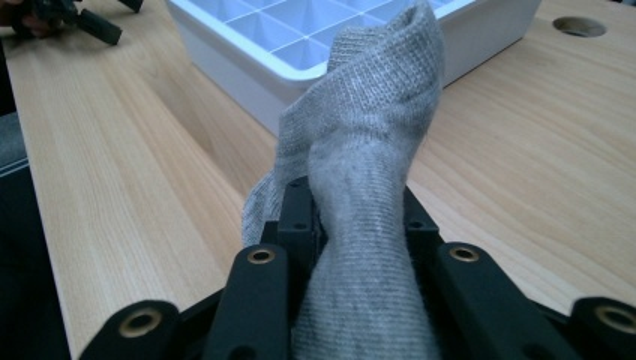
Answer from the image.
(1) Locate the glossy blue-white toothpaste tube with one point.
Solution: I don't see any glossy blue-white toothpaste tube in this image.
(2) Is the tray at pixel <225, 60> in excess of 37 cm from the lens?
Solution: no
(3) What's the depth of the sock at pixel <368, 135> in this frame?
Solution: 8.3 cm
